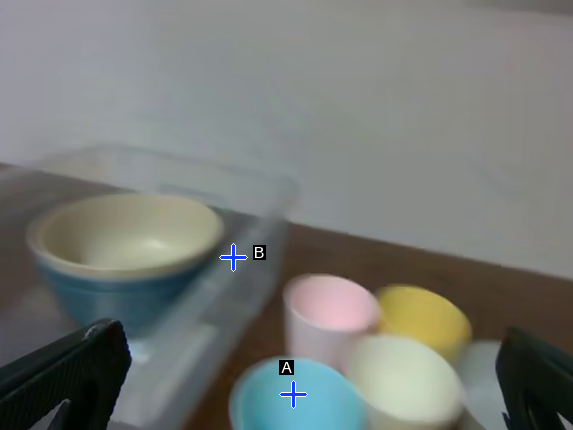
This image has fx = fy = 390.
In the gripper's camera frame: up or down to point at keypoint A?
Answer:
down
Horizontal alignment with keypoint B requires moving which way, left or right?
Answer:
left
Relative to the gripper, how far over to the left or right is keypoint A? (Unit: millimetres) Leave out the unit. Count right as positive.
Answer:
-11
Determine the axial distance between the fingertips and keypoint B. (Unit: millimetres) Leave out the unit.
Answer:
170
